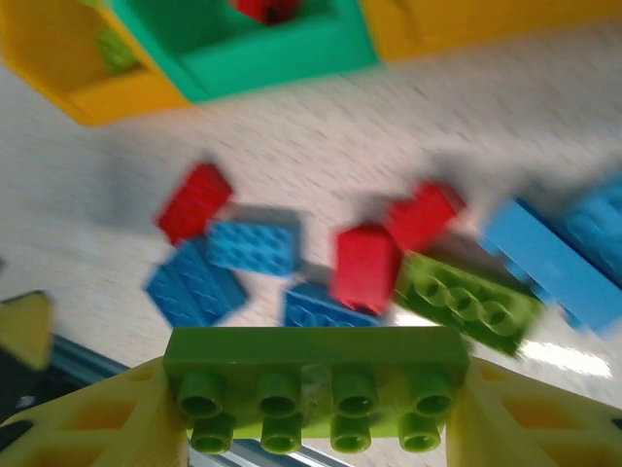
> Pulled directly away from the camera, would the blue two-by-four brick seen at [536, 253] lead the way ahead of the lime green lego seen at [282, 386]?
yes
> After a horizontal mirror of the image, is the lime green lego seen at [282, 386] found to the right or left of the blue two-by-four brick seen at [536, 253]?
right
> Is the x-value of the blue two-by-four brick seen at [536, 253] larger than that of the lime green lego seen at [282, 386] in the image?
yes
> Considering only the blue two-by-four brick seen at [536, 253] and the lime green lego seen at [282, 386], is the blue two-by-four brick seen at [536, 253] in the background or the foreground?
the background
